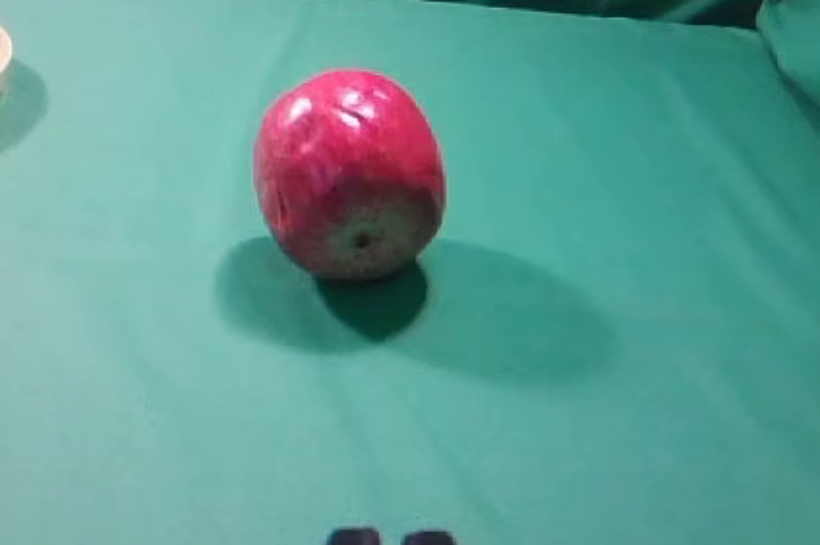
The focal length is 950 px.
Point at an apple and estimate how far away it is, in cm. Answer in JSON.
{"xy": [349, 172], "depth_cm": 35.5}
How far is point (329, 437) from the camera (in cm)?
32.5
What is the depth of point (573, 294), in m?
0.40
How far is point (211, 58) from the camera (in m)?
0.57
